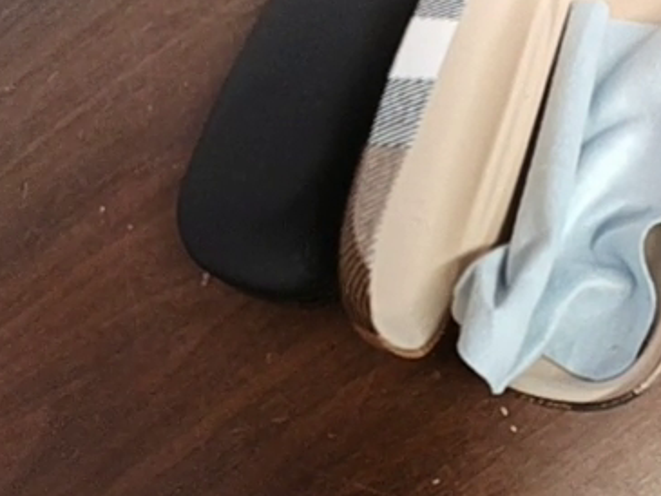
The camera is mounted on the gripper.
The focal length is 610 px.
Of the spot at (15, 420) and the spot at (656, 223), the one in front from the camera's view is the spot at (656, 223).
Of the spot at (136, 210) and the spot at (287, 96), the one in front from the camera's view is the spot at (287, 96).
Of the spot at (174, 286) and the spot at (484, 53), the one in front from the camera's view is the spot at (484, 53).
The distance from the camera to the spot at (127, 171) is 212 millimeters.
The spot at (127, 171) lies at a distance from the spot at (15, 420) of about 99 millimeters.
